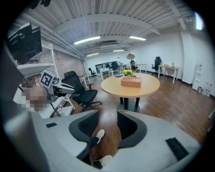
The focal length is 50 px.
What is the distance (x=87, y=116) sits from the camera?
0.067m

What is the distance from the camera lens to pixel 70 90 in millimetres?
248

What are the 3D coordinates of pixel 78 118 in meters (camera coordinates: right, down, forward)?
(-0.042, 0.047, 0.057)

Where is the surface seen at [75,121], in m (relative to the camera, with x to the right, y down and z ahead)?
(-0.042, 0.047, 0.050)

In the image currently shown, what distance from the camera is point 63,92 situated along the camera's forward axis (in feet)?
0.713

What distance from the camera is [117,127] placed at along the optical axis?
28.71 inches

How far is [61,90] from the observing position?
0.210 meters

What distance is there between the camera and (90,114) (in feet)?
0.244

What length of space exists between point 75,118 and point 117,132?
0.969 m

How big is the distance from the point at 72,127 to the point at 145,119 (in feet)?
0.296

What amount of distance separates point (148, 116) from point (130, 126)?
31 mm

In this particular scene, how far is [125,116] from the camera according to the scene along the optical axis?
70 millimetres

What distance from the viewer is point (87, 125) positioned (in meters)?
0.063

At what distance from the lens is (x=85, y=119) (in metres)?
0.061

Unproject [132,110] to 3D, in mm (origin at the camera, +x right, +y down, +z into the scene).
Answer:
(509, 520, 915)

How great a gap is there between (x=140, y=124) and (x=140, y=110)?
1.186 meters
